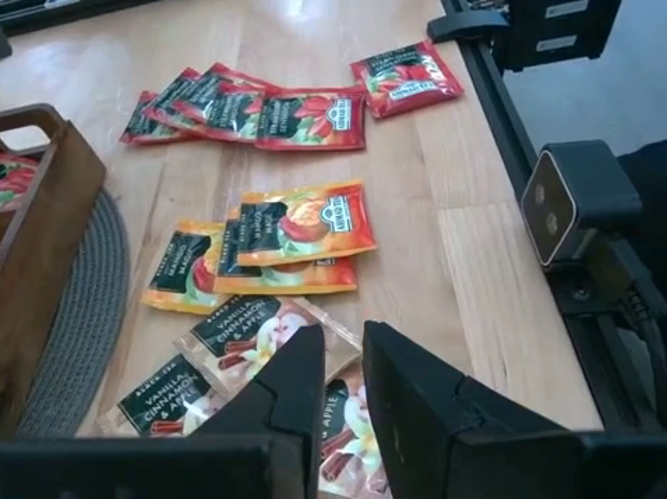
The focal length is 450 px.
the beige packet located at <343, 427> offset above or below gripper aim (wrist camera): Down 7.4 cm.
the beige packet located at <343, 427> forward offset from fingertips along the approach axis: 5.3 cm.
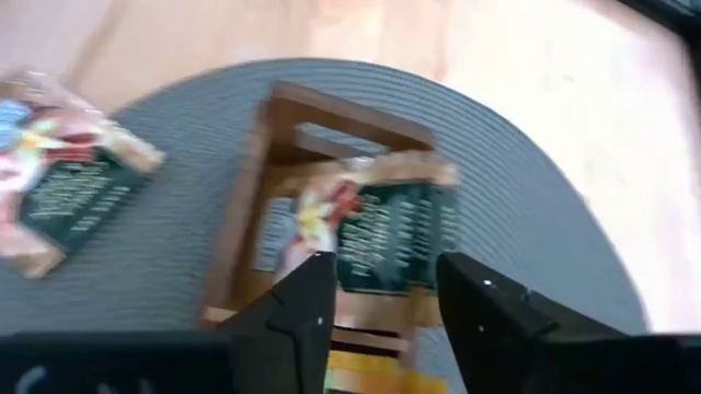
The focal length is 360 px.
the beige tea packet located at <378, 223> forward offset from fingertips along the approach axis: 2.5 cm.
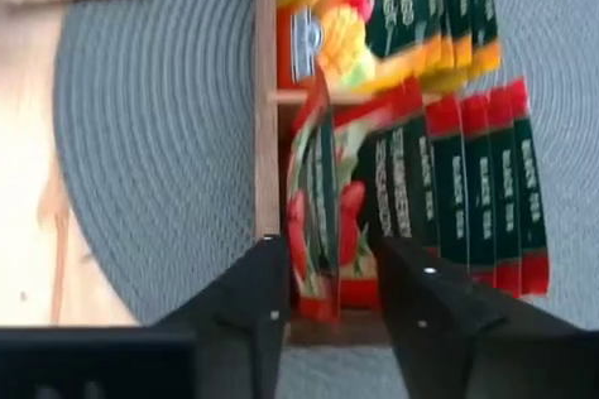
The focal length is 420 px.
the red packet located at <322, 215> forward offset from fingertips along the approach axis: 0.5 cm.
